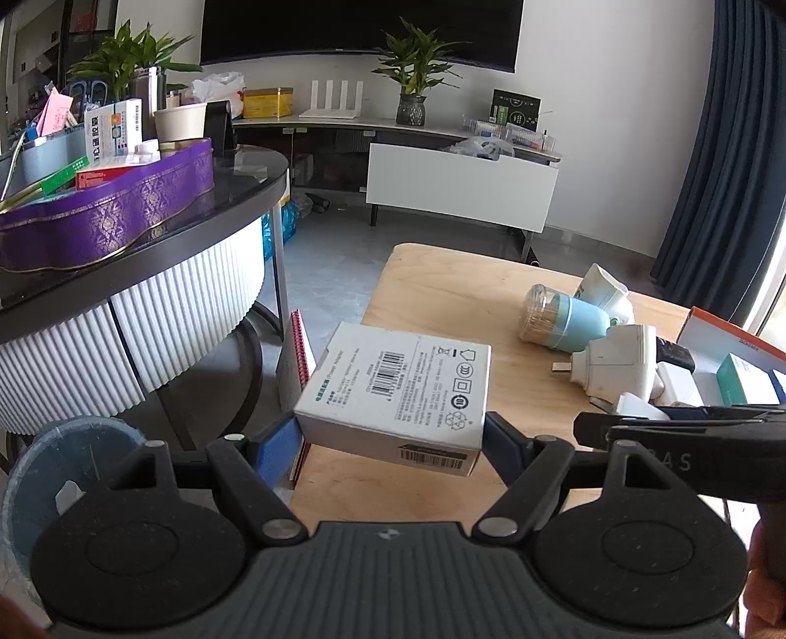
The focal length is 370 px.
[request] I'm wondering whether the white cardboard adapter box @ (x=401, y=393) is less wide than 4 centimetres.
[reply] No.
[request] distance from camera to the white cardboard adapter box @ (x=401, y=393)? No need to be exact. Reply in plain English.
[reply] The camera sees the white cardboard adapter box @ (x=401, y=393) at a depth of 14 centimetres.
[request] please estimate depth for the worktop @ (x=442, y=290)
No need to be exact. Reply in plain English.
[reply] The distance between the lens and the worktop @ (x=442, y=290) is 34 centimetres.
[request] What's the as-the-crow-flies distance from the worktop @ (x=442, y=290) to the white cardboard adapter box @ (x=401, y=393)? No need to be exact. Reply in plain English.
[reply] Between the worktop @ (x=442, y=290) and the white cardboard adapter box @ (x=401, y=393), the distance is 22 centimetres.
